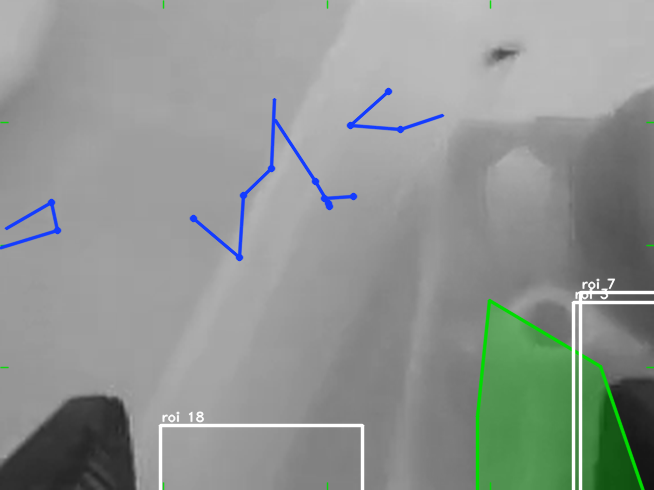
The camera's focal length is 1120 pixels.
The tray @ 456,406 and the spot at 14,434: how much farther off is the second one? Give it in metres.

0.063m

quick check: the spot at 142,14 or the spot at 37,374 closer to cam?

the spot at 37,374

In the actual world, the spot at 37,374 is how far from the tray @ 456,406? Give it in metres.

0.115m

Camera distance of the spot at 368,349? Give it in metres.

0.257m

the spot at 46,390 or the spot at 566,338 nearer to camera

the spot at 566,338

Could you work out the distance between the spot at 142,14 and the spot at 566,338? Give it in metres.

0.171m

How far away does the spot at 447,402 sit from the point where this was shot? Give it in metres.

0.205m

